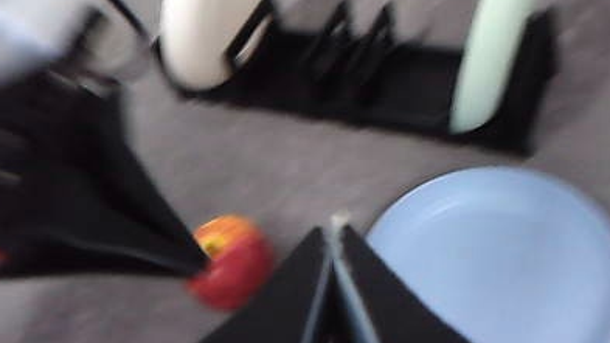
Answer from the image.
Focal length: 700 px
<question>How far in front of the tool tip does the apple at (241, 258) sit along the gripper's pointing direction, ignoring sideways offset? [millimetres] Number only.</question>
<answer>360</answer>
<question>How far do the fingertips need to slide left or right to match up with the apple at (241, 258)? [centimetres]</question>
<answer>7.4 to the left</answer>
